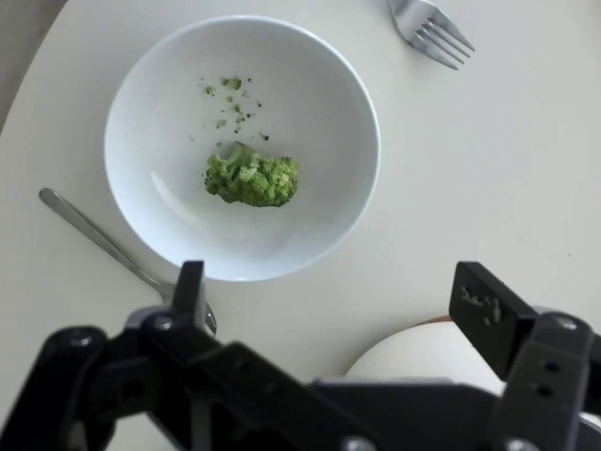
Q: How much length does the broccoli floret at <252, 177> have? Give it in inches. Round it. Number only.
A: 3
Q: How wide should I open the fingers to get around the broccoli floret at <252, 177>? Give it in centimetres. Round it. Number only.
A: 4
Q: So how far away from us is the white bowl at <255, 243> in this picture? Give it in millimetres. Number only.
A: 359
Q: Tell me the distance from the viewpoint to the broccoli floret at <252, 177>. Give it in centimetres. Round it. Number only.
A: 33
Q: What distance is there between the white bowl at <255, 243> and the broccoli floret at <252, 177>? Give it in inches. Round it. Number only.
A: 2
